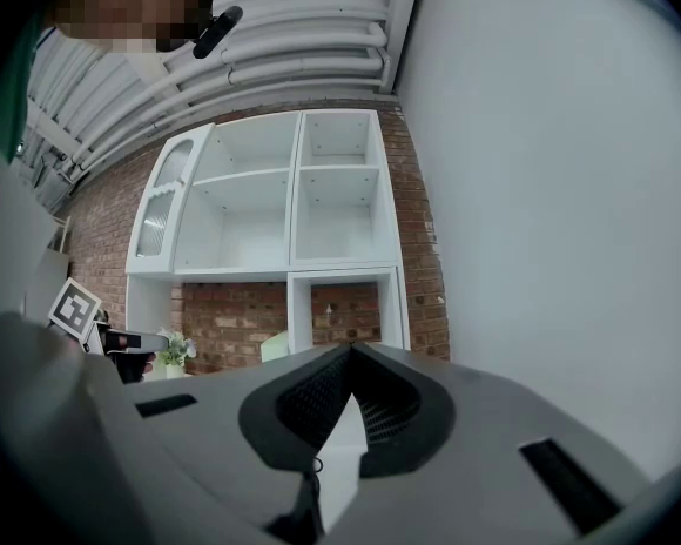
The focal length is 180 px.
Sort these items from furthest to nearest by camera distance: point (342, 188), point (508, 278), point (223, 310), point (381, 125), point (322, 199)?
point (381, 125)
point (223, 310)
point (322, 199)
point (342, 188)
point (508, 278)

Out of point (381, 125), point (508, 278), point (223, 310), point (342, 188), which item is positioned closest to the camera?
point (508, 278)

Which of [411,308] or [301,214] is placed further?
[411,308]

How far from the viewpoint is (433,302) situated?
2.476ft

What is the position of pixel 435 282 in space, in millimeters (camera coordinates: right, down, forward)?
(444, 52, 769)

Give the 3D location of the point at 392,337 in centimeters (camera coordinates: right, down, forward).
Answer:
(14.5, 18.5, 47.3)

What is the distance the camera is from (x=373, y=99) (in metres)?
0.984

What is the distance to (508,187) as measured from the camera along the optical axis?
372 mm

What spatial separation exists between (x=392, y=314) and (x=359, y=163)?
736 millimetres

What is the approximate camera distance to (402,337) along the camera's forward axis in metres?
0.433

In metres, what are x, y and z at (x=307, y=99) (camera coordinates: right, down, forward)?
(-0.278, -1.300, 0.983)

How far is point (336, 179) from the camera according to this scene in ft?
1.839

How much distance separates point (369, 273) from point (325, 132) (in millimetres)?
666

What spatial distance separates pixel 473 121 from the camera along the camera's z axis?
1.397 feet

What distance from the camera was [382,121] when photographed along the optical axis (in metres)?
0.935

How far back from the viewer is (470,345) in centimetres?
58.9

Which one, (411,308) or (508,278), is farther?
(411,308)

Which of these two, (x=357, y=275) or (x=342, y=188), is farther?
(x=342, y=188)

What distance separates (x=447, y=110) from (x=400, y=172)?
0.401 m

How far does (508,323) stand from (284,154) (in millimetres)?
1173

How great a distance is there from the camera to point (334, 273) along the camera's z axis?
45.7 cm

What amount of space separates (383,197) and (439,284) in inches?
20.29

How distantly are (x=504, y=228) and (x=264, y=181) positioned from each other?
0.817 metres
